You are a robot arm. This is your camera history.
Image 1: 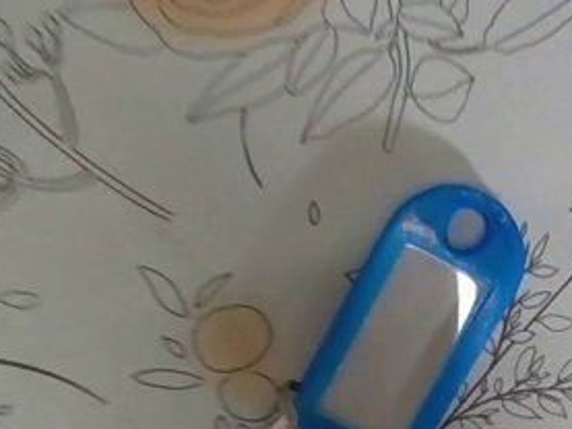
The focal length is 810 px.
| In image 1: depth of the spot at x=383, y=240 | 12.2 cm |
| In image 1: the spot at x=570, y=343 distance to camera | 12.5 cm |
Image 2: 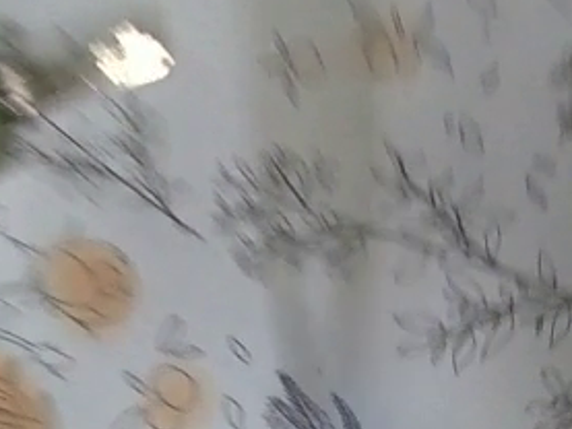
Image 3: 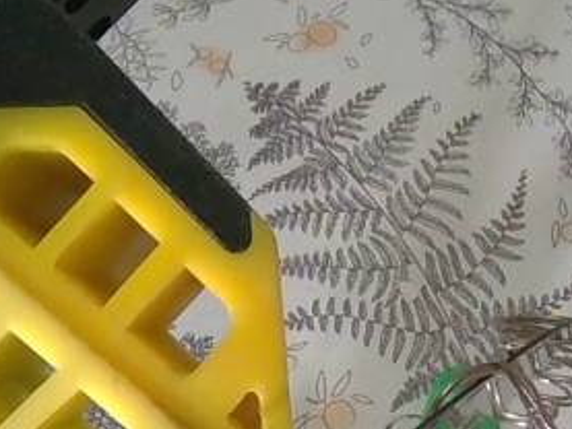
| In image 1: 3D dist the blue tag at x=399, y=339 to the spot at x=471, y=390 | 1.5 cm |
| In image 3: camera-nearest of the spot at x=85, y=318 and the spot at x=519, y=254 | the spot at x=85, y=318 |
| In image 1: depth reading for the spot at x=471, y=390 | 12.7 cm |
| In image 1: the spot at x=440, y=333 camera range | 12.3 cm |
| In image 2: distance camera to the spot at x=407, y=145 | 13.9 cm |
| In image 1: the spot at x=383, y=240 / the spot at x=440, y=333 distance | 1.7 cm |
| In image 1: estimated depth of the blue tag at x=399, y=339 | 12.3 cm |
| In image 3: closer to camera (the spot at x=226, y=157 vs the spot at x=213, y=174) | the spot at x=213, y=174 |
